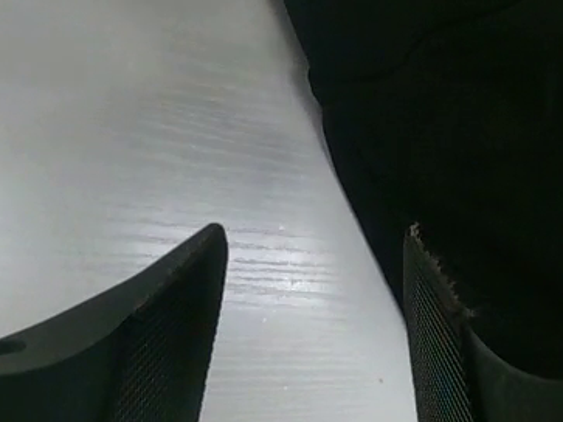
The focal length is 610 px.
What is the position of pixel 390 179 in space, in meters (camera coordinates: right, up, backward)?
(0.042, 0.012, -0.231)

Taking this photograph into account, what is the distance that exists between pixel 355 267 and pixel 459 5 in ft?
0.361

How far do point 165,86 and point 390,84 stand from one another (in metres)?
0.080

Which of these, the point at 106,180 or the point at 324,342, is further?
the point at 324,342

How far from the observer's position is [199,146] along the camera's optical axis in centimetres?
20.0

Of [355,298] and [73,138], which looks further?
[355,298]

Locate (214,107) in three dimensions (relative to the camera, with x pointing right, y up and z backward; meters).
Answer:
(-0.021, 0.033, -0.197)

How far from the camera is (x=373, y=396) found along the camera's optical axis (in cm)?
28.6

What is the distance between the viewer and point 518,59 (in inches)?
9.22

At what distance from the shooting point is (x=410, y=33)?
20.9cm

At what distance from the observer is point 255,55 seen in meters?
0.196

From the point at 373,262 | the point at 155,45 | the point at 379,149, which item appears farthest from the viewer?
the point at 373,262

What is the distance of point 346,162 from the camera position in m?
0.224

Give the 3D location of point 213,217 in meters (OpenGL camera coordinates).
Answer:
(-0.023, -0.002, -0.212)

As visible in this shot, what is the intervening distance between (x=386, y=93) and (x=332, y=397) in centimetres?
13.8

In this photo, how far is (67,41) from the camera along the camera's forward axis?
171 millimetres

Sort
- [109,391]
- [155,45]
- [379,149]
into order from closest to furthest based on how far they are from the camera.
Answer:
[109,391], [155,45], [379,149]

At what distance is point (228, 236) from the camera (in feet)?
0.715

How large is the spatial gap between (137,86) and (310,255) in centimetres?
9.4

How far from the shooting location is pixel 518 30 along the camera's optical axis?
0.228 metres

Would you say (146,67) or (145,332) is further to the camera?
(146,67)

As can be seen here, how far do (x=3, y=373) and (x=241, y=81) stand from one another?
147 mm
